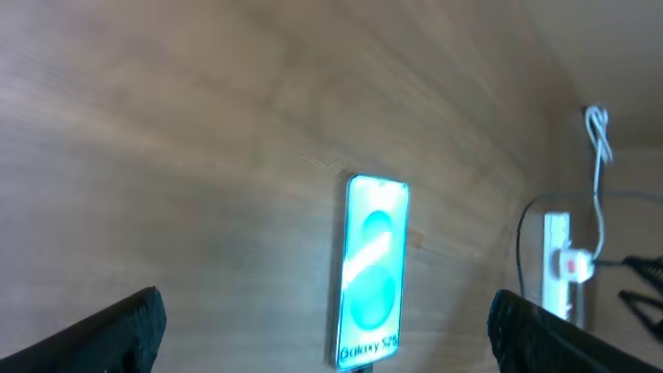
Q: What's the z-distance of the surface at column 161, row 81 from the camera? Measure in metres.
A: Somewhere near 0.171 m.
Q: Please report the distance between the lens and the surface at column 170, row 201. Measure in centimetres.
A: 17.4 cm.
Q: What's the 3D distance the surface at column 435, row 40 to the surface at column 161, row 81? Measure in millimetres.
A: Approximately 273 mm.
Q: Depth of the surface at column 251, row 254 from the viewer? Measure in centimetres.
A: It's about 20.4 cm away.
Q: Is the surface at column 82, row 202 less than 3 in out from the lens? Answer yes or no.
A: no
